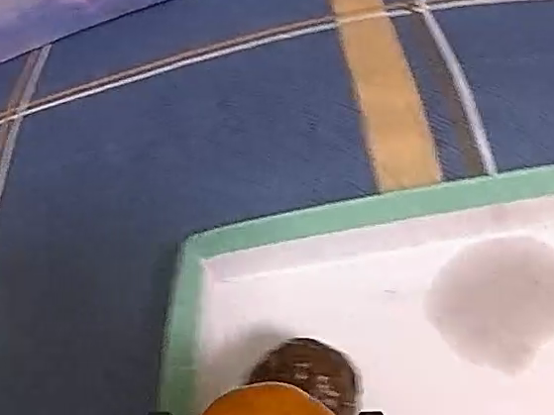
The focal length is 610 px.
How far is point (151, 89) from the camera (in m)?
0.313
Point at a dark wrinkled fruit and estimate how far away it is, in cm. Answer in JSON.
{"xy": [302, 363], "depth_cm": 18.2}
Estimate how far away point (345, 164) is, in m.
0.247
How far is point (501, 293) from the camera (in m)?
0.206
